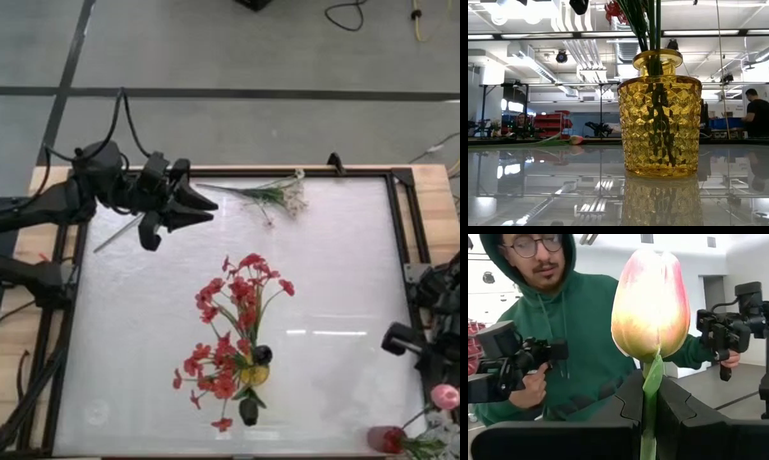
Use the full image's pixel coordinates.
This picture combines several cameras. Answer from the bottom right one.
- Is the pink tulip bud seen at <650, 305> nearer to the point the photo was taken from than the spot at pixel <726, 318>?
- Yes.
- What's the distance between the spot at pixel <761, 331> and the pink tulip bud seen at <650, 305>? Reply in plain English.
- Roughly 55 centimeters in a straight line.
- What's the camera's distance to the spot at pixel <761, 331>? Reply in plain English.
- The camera is 50 centimeters from the spot at pixel <761, 331>.
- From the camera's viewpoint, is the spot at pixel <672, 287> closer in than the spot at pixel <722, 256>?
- Yes.
